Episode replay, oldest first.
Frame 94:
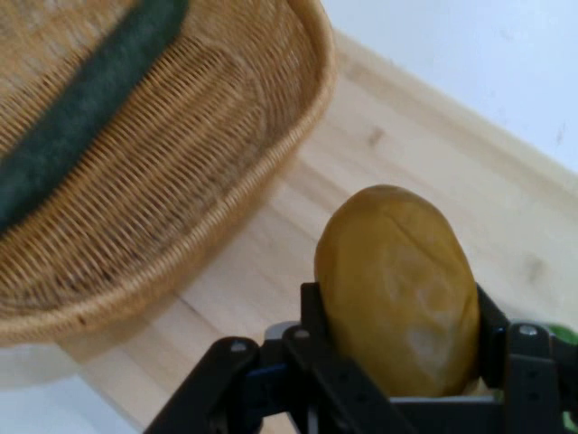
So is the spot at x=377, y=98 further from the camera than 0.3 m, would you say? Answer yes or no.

yes

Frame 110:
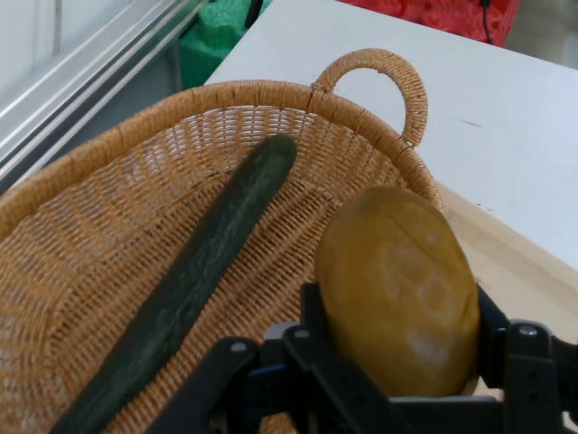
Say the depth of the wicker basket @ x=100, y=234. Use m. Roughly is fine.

0.44 m

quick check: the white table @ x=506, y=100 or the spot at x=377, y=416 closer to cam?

the spot at x=377, y=416

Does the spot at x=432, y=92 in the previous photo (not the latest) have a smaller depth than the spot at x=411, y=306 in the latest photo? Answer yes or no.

no

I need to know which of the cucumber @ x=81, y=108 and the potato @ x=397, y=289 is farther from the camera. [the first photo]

the cucumber

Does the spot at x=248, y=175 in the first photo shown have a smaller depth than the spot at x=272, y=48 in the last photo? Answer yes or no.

yes

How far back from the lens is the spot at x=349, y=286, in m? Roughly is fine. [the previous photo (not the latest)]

0.15 m

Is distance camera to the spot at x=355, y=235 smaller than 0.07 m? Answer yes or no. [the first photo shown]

no

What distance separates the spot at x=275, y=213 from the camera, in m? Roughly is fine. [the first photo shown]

0.40 m

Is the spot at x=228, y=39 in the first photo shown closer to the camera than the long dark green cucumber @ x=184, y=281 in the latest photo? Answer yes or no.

no

